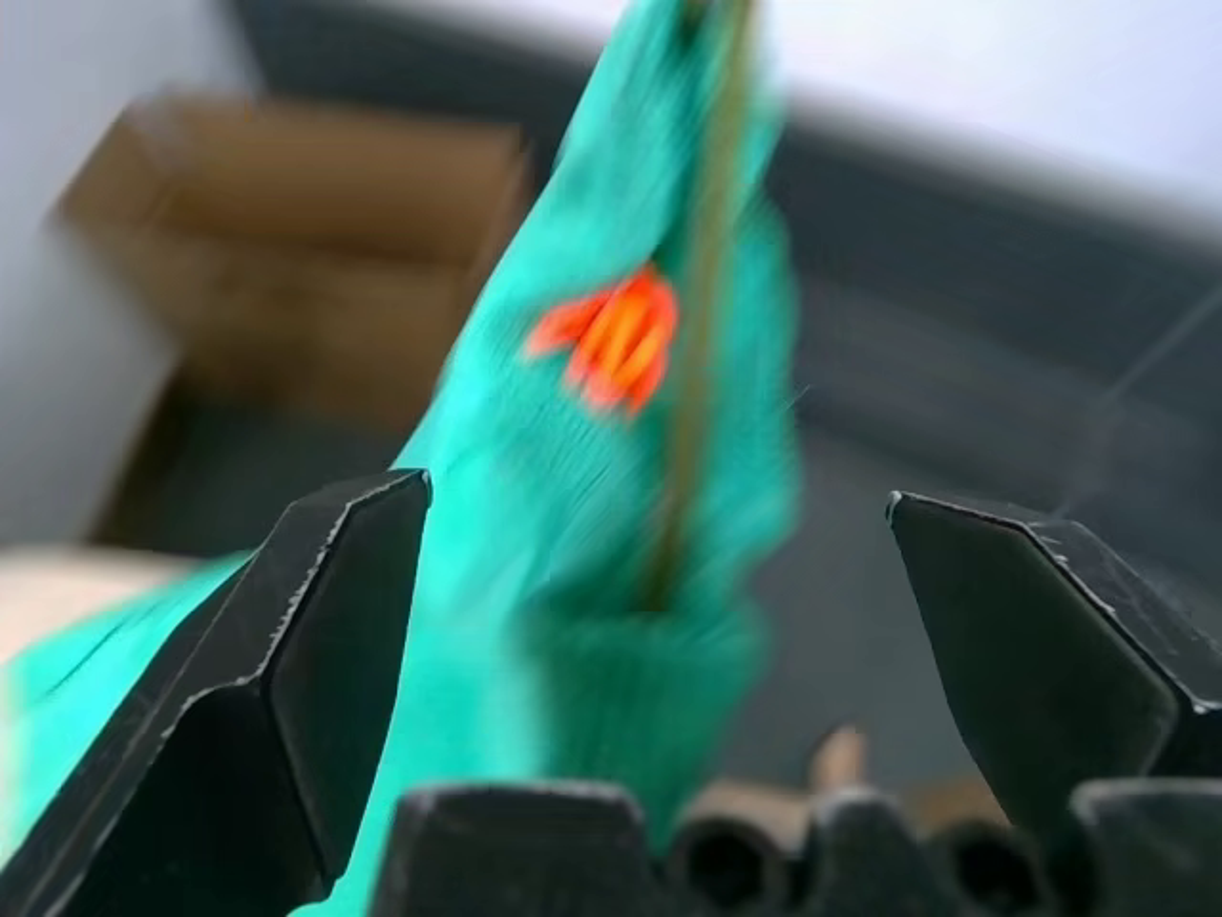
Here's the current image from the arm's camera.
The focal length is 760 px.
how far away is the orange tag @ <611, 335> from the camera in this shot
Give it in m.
0.127 m.

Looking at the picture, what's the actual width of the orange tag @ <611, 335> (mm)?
24 mm.

